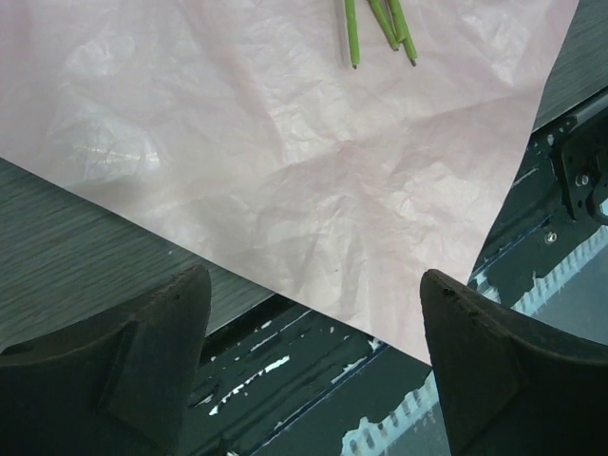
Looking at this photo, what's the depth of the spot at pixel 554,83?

31.6cm

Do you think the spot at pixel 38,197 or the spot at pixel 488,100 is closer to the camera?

the spot at pixel 38,197

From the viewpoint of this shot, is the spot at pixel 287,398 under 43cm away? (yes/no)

yes

